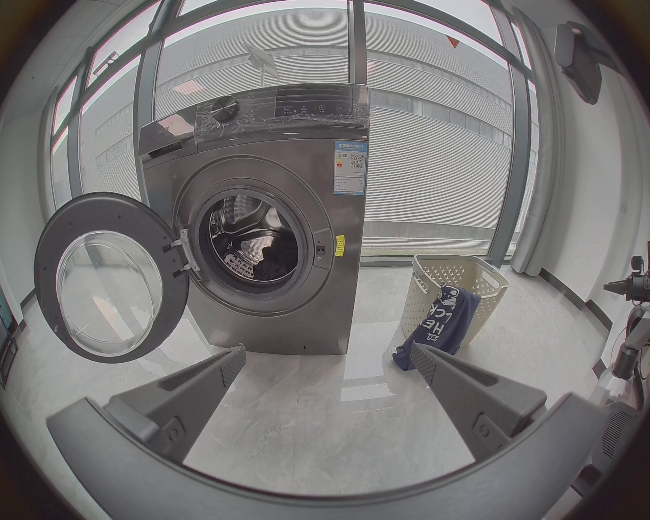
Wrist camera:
Prompt: Does the point at x=377, y=183 fall at a range of less than 0.7 m from the camera?
(a) No
(b) Yes
Response: (a)

Prompt: Looking at this photo, what's the depth of the point at x=305, y=400?
(a) 0.31 m
(b) 0.49 m
(c) 0.19 m
Response: (b)

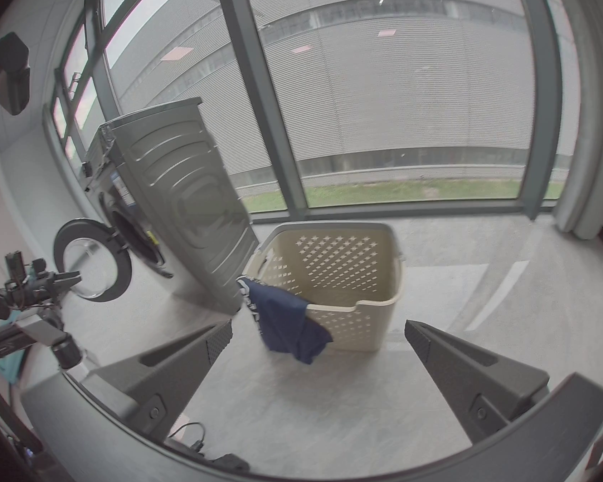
Prompt: Does the point at x=276, y=369 fall at a range of less than 0.37 m from the camera?
(a) Yes
(b) No
Response: (b)

Prompt: Looking at this photo, what's the depth of the point at x=313, y=330?
(a) 0.27 m
(b) 0.78 m
(c) 0.46 m
Response: (c)

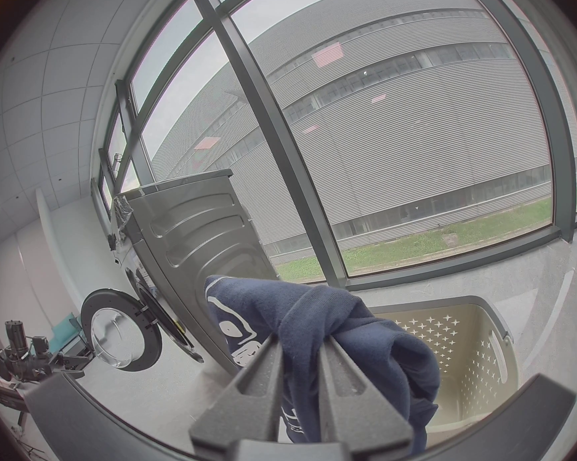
Prompt: Does the point at x=416, y=151 fall at a range of less than 0.3 m from the camera?
(a) Yes
(b) No
Response: (b)

Prompt: Looking at this photo, what's the depth of the point at x=169, y=133?
(a) 0.78 m
(b) 0.50 m
(c) 1.21 m
Response: (c)

